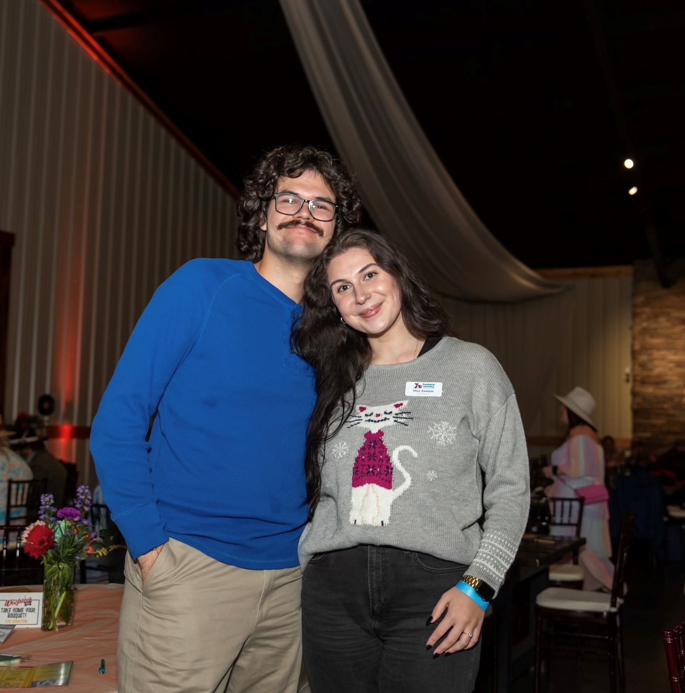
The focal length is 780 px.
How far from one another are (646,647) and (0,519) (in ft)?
13.2

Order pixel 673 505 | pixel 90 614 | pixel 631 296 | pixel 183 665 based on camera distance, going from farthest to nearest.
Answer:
pixel 631 296
pixel 673 505
pixel 90 614
pixel 183 665

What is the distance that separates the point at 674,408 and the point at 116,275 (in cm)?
796

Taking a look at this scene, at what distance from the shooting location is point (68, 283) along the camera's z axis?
8190 millimetres

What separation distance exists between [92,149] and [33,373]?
102 inches

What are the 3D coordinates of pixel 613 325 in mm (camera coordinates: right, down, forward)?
(4182, -317, 12060)

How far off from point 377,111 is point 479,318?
17.9 ft

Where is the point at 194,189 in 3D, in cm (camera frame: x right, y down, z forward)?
(-196, -207, 1029)

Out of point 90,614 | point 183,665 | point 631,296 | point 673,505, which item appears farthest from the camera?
point 631,296

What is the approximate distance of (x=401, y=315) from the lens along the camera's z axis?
5.22 ft

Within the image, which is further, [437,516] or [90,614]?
[90,614]

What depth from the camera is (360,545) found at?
1.42m

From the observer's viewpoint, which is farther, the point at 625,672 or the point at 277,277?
the point at 625,672

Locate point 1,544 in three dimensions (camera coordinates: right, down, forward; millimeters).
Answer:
(-1651, 959, 3755)

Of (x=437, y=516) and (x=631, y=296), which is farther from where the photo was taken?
(x=631, y=296)

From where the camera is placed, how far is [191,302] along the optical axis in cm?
149

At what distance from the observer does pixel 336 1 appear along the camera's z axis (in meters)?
3.97

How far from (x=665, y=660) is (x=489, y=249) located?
3650 mm

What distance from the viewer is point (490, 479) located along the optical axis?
1.44 m

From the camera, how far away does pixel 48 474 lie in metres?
5.74

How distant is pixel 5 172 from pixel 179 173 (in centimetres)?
280

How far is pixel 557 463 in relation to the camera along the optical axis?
530 centimetres

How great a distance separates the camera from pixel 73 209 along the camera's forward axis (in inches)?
327
